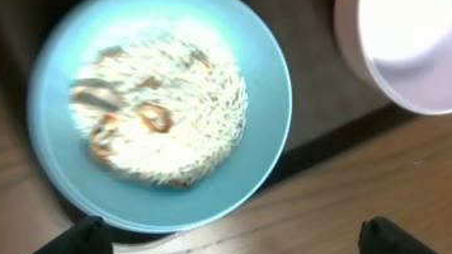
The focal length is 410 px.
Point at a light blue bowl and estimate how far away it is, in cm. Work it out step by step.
Position in the image: (156, 1)
Endpoints: (28, 104), (291, 104)
Size in pixels = 291 - 28 = 263 px
True size ~ 12.7 cm
Distance from the camera = focal length * true size / size in pixels = 410 * 12.7 / 263 = 19.8 cm
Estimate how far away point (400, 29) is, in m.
0.27
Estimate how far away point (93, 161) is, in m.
0.22
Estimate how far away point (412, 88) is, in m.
0.24
